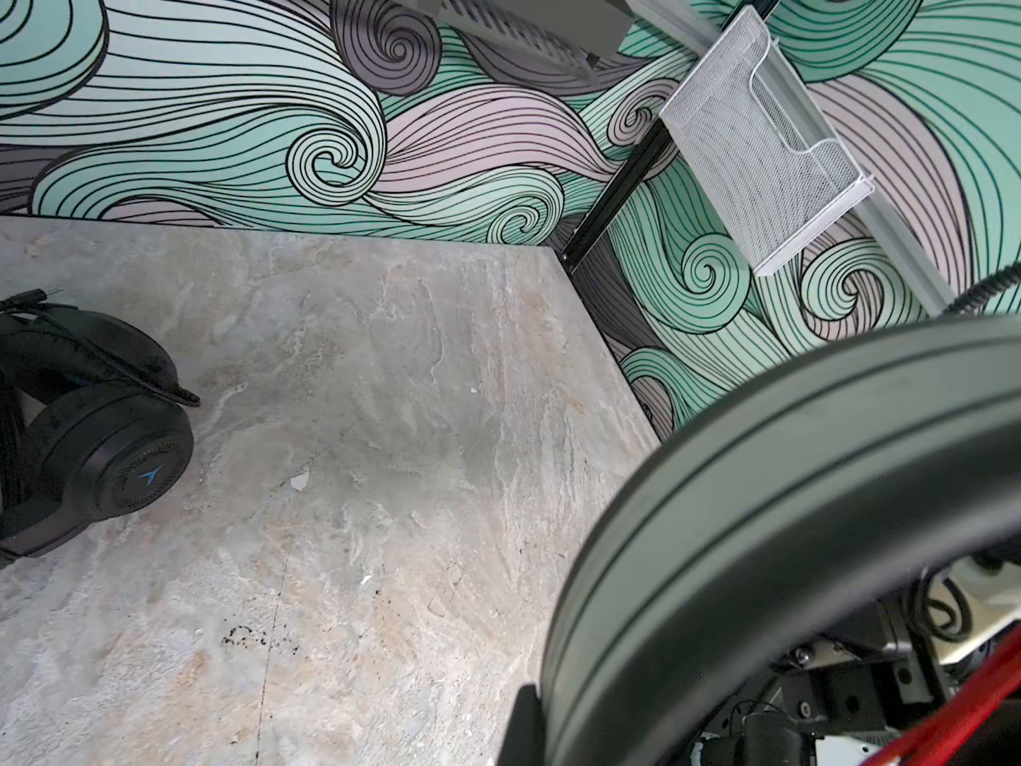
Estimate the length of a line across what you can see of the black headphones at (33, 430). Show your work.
True size ≈ 17.9 cm
Edges: (16, 294), (48, 550)
Size in the image = √((48 − 16)² + (550 − 294)²) = 258 px
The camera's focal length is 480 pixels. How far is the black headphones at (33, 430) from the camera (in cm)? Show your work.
Depth = focal length × true size / size in the image = 480 × 17.9 / 258 = 33.3 cm
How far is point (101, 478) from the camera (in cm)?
33.0
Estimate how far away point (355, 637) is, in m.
0.442
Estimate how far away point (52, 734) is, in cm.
31.9
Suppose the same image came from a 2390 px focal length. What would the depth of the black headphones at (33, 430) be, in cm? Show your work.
Depth = focal length × true size / size in the image = 2390 × 17.9 / 258 = 165.8 cm
